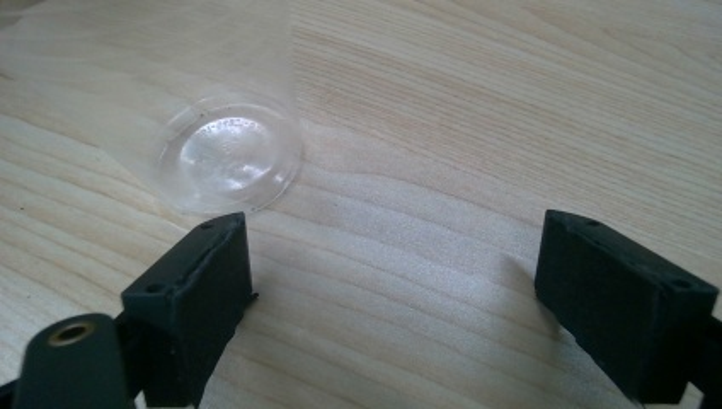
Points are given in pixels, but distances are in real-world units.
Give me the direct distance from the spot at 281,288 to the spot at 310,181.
about 3.6 cm
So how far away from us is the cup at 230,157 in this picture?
about 12.2 cm
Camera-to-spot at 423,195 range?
about 11.7 cm
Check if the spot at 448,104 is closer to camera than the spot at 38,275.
no
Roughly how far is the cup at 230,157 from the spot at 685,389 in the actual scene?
about 12.3 cm
